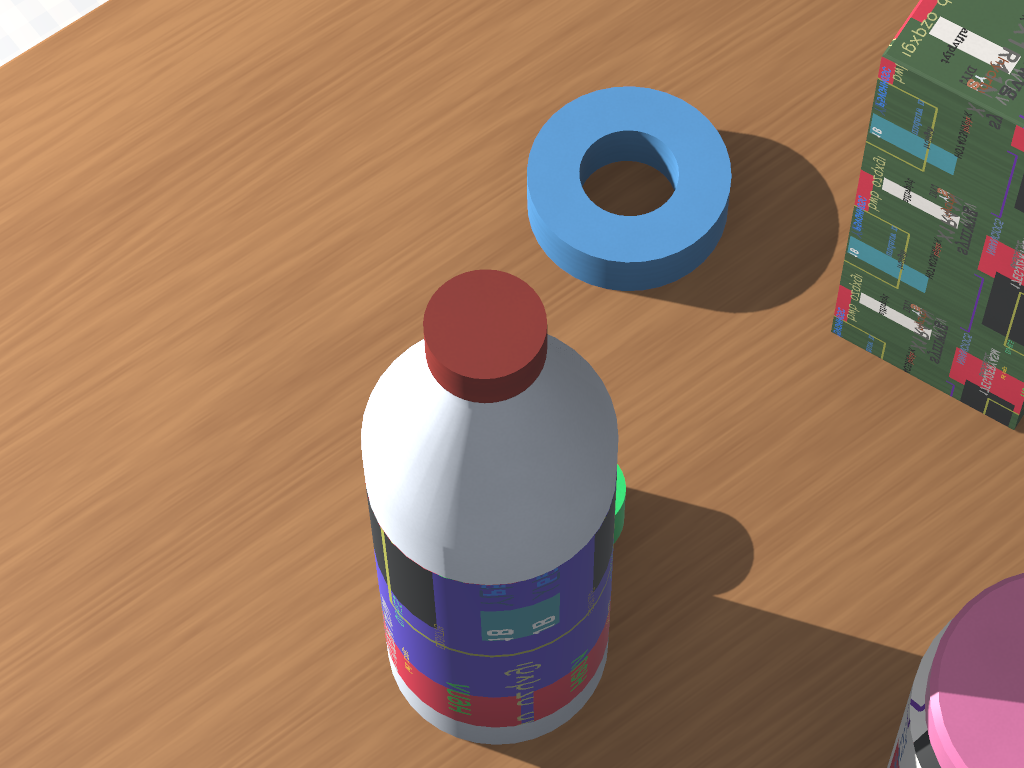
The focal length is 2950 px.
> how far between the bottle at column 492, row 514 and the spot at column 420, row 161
The bottle at column 492, row 514 and the spot at column 420, row 161 sit about 9.9 in from each other.
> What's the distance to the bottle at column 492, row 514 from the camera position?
The estimated depth of the bottle at column 492, row 514 from the camera is 29.3 in.
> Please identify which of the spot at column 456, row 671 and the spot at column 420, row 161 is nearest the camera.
Comparing the spot at column 456, row 671 and the spot at column 420, row 161, the smaller distance from the camera belongs to the spot at column 456, row 671.
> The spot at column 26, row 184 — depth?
From the viewpoint of this photo, the spot at column 26, row 184 is 38.2 in away.
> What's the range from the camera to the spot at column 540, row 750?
The camera is separated from the spot at column 540, row 750 by 34.6 in.
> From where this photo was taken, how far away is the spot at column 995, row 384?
Relative to the camera, the spot at column 995, row 384 sits at a depth of 35.7 in.
